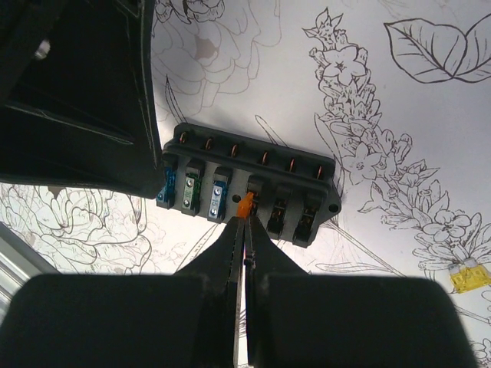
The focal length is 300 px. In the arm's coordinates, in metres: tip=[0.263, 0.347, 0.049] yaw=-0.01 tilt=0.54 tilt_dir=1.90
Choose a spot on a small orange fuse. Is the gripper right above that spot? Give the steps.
Small orange fuse: at (244, 208)
Spot straight below the gripper: (242, 209)
Gap right in the picture ≈ 0.004 m
Gap up in the picture ≈ 0.005 m
Picture right, in the arm's axes = (cos(yaw), sin(yaw)) = (cos(-0.01), sin(-0.01)) = (1.000, -0.010)
Picture up, in the arm's axes = (-sin(yaw), cos(yaw)) = (0.010, 1.000)
Move = gap right · picture right + gap up · picture up = 0.004 · (1.000, -0.010) + 0.005 · (0.010, 1.000) = (0.004, 0.005) m
New position = tip + move = (0.263, 0.347) + (0.004, 0.005) = (0.267, 0.352) m
Distance to move = √(0.004² + 0.005²) = 0.006 m
Lined up (within 0.02 m)? 0.006 < 0.02, so yes
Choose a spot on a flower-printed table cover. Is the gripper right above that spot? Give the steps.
Flower-printed table cover: at (374, 84)
Spot straight below the gripper: (242, 209)
Gap right in the picture ≈ 0.063 m
Gap up in the picture ≈ 0.063 m
Picture right, in the arm's axes = (cos(yaw), sin(yaw)) = (cos(-0.01), sin(-0.01)) = (1.000, -0.010)
Picture up, in the arm's axes = (-sin(yaw), cos(yaw)) = (0.010, 1.000)
Move = gap right · picture right + gap up · picture up = 0.063 · (1.000, -0.010) + 0.063 · (0.010, 1.000) = (0.064, 0.062) m
New position = tip + move = (0.263, 0.347) + (0.064, 0.062) = (0.327, 0.409) m
Distance to move = √(0.064² + 0.062²) = 0.089 m
Lined up (within 0.02 m)? 0.089 ≥ 0.02, so no
